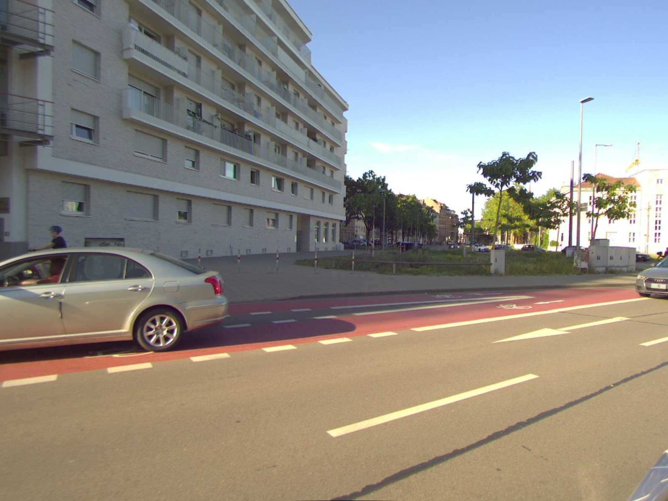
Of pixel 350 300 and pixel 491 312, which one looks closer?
pixel 491 312

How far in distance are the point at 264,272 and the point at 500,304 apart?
31.0ft

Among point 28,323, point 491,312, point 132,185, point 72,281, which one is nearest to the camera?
point 28,323

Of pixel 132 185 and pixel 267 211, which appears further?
pixel 267 211

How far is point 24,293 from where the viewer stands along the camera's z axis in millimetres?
5447

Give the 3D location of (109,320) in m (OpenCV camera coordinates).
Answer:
(-3.08, 0.93, 5.79)

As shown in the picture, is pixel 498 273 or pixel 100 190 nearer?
pixel 498 273

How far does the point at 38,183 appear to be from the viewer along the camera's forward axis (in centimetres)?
1701

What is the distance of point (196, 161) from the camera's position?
84.4ft

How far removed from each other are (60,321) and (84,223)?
51.1 feet

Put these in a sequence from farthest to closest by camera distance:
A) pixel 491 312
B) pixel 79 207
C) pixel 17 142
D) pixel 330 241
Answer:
pixel 330 241
pixel 79 207
pixel 17 142
pixel 491 312

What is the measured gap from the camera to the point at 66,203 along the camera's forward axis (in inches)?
726

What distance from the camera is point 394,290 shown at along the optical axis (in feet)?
44.0

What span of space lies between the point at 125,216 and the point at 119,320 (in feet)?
57.5

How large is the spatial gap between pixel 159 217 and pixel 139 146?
3861 millimetres

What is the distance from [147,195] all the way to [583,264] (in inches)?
907

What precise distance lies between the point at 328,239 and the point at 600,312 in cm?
4079

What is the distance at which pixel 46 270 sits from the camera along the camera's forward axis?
6759 millimetres

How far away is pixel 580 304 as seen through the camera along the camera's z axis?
35.3ft

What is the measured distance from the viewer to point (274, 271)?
57.1 feet

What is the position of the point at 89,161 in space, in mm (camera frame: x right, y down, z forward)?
(-10784, -3788, 18558)

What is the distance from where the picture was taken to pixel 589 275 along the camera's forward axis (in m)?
18.9

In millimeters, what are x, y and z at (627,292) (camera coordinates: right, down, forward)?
(9963, 1367, 13815)
